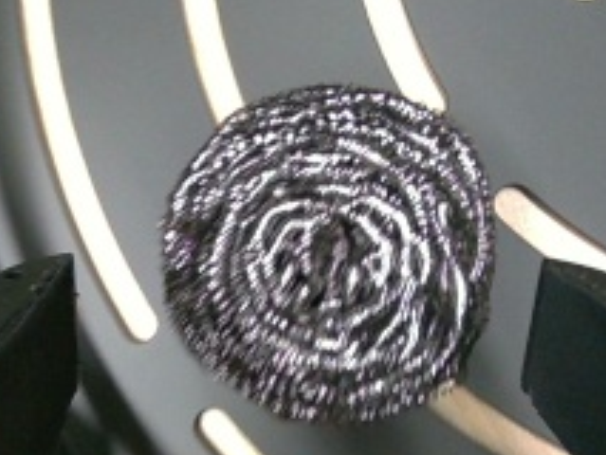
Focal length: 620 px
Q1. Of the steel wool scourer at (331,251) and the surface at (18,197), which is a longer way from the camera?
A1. The surface at (18,197)

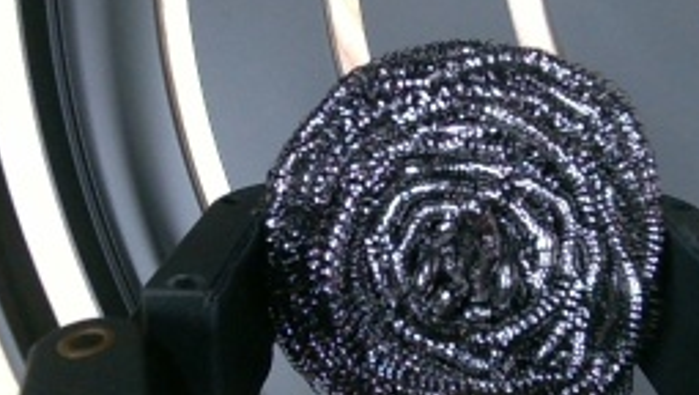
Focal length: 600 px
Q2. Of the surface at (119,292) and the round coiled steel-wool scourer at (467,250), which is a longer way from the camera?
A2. The surface at (119,292)

